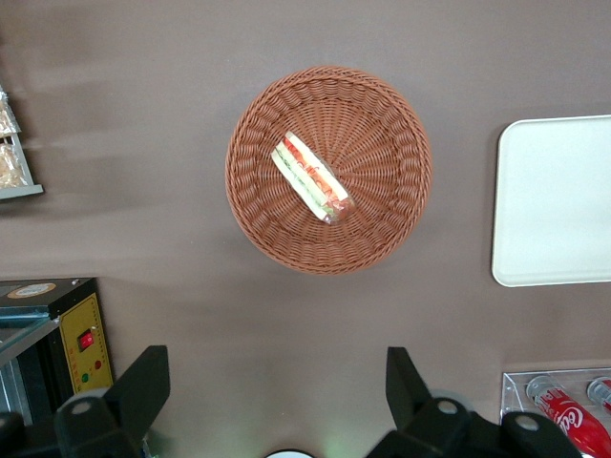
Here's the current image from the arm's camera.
how far the sandwich from gripper fingers
Measure in m. Digits only. Answer: 0.346
Is the basket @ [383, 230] right of the gripper or left of it? Answer: right
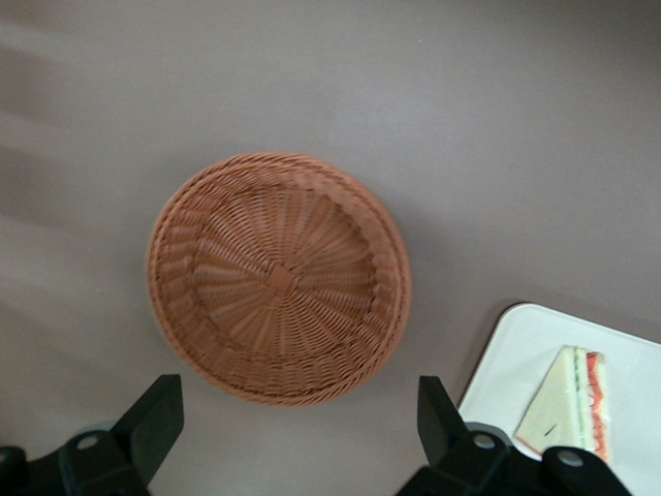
how far the sandwich @ [570, 401] from gripper fingers
Measure in m. Digits only. Answer: 0.420
Is the tray @ [511, 357] right of the gripper or left of it? Answer: right
